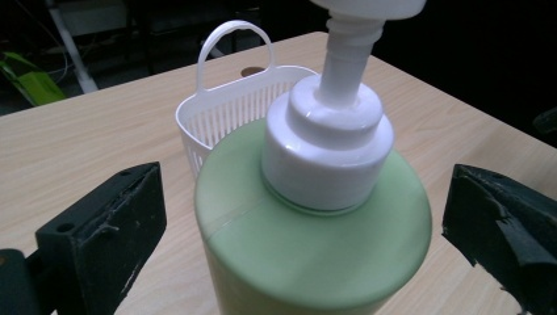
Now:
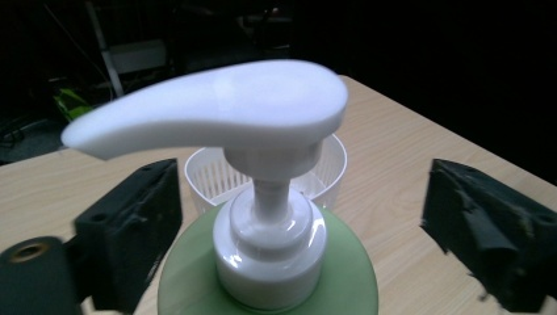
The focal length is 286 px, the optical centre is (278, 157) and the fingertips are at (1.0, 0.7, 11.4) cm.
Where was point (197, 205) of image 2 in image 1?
[192, 155]
